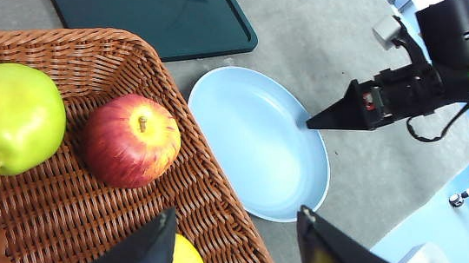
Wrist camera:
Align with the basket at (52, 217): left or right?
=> left
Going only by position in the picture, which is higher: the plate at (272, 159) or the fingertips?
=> the plate at (272, 159)
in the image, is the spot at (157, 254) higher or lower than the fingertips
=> lower
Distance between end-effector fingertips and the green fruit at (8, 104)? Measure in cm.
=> 19 centimeters
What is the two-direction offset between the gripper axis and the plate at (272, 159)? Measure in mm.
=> right by 43 millimeters, then down by 120 millimeters
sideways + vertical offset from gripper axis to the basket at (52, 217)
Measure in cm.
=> left by 14 centimeters, then down by 9 centimeters
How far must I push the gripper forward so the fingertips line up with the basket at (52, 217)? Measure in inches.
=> 6 inches
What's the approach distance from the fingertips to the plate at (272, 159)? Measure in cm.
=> 33 centimeters
